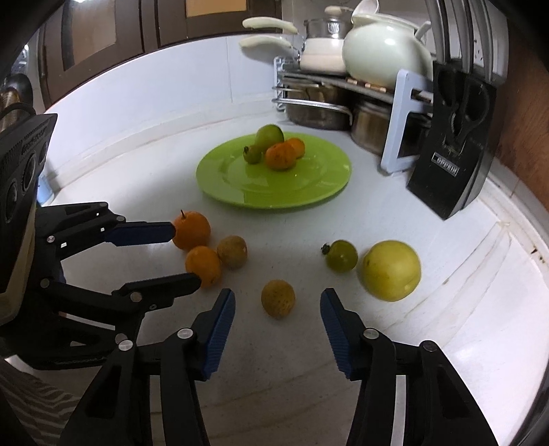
Input: When the green plate near 321,174 is moved over to the small yellow fruit near 277,294, does it end up farther from the camera or closer to it? Answer in JSON.
Output: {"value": "closer"}
Input: Against the orange near 202,260, is the green plate near 321,174 positioned right or left in this shot? Answer in JSON.
Output: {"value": "right"}
Input: Destination is the green plate near 321,174. Moving the orange near 202,260 there: closer to the camera or farther from the camera? Answer in JSON.
Output: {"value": "farther"}
Input: Tell me whether the green plate near 321,174 needs to go down or up in the image to reach the orange near 202,260. Answer in JSON.
Output: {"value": "down"}
Input: Is the measured width of the small yellow fruit near 277,294 above 0.4 inches? Answer in JSON.
Output: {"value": true}
Input: Relative to where the small yellow fruit near 277,294 is in the frame, is the green plate near 321,174 up or down? Answer in JSON.
Output: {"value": "up"}
